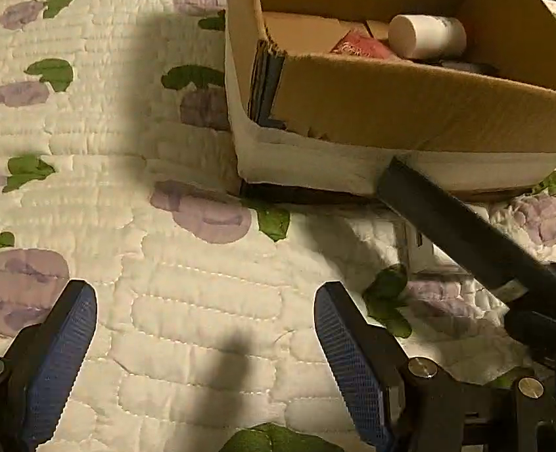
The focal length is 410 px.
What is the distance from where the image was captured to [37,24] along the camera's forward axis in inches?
10.25

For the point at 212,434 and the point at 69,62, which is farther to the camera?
the point at 69,62

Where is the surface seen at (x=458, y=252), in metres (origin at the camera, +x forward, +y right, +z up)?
(0.164, 0.079, -0.013)

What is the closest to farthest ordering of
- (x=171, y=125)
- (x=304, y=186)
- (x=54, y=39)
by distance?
(x=304, y=186) < (x=171, y=125) < (x=54, y=39)

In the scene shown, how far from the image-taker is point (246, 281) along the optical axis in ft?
0.545

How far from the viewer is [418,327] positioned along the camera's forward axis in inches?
7.66

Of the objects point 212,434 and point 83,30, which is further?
point 83,30

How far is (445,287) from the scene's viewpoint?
21.6cm

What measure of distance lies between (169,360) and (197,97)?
170 mm

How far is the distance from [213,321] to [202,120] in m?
0.134

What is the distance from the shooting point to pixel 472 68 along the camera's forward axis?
0.835ft

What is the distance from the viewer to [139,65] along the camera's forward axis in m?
0.251

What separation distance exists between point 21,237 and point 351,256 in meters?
0.156

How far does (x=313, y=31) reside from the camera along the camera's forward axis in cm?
29.2

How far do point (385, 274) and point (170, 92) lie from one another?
17.1 centimetres

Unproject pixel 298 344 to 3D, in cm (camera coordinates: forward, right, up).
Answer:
(16.1, 0.9, -4.8)

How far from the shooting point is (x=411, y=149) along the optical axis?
175 mm

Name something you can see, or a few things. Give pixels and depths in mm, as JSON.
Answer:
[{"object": "white cylinder", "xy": [427, 37], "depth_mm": 273}, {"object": "brown cardboard box", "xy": [429, 109], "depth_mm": 152}]
